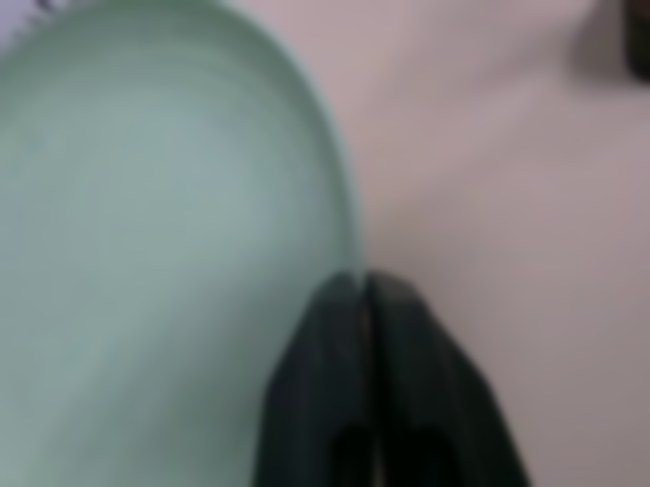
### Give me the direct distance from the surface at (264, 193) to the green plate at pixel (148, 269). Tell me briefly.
About 45 millimetres, straight-line.

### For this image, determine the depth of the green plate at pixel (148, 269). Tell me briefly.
Roughly 136 millimetres from the viewpoint.

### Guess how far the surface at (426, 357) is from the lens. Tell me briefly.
Roughly 67 millimetres from the viewpoint.

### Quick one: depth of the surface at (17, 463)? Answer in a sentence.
The depth is 146 millimetres.

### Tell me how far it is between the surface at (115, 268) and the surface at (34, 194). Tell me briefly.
~52 millimetres

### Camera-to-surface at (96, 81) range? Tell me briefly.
Looks like 153 millimetres.

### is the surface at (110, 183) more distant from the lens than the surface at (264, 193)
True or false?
True

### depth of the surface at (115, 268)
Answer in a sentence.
The surface at (115, 268) sits about 141 millimetres away.

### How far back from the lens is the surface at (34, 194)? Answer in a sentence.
Its depth is about 162 millimetres.

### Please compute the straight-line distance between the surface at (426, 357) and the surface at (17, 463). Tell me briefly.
153 millimetres

